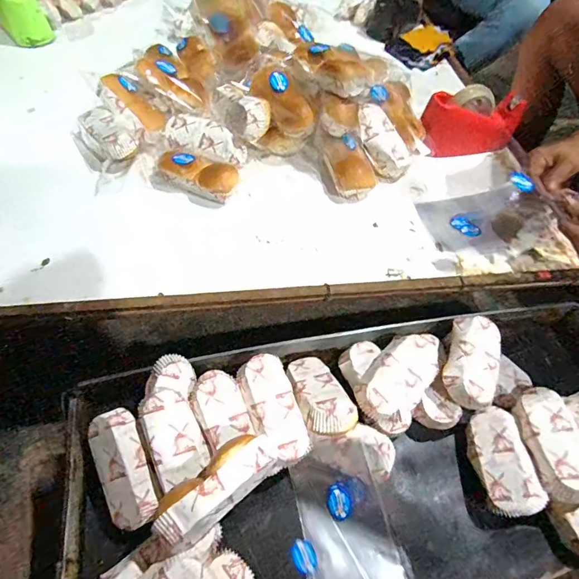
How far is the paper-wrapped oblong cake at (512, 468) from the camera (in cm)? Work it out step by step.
Edges: (480, 410), (526, 516)
Real span ≈ 15.9 cm
Span in pixels = √((526 - 480)² + (516 - 410)²) = 116 px
Focal length ≈ 410 px
Depth = focal length × real span / span in pixels = 410 × 15.9 / 116 = 56.2 cm
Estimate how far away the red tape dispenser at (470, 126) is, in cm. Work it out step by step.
Edges: (420, 118), (522, 118)
Real span ≈ 20.6 cm
Span in pixels = 522 - 420 = 102 px
Depth = focal length × real span / span in pixels = 410 × 20.6 / 102 = 82.8 cm
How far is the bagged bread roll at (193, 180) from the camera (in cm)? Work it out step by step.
Edges: (157, 164), (237, 185)
Real span ≈ 14.0 cm
Span in pixels = √((237 - 157)² + (185 - 164)²) = 83 px
Depth = focal length × real span / span in pixels = 410 × 14.0 / 83 = 69.2 cm
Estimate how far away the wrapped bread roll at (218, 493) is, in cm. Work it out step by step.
Edges: (161, 538), (270, 444)
Real span ≈ 15.7 cm
Span in pixels = √((270 - 161)² + (538 - 444)²) = 144 px
Depth = focal length × real span / span in pixels = 410 × 15.7 / 144 = 44.7 cm
